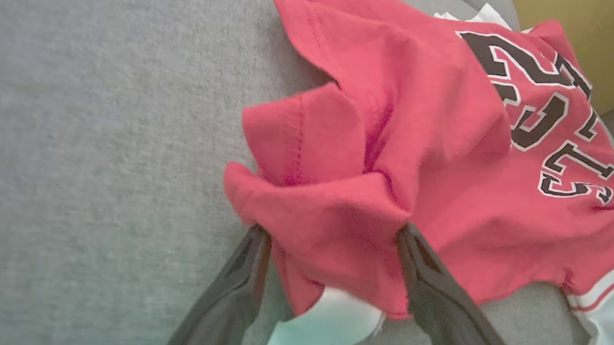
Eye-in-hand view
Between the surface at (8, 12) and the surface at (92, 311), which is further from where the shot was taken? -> surface at (8, 12)
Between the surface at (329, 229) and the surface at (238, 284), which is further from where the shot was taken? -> surface at (329, 229)
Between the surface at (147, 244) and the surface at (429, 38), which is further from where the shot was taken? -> surface at (429, 38)
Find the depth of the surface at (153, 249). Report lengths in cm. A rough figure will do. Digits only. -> 11
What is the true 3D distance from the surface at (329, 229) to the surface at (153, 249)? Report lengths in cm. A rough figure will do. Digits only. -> 6
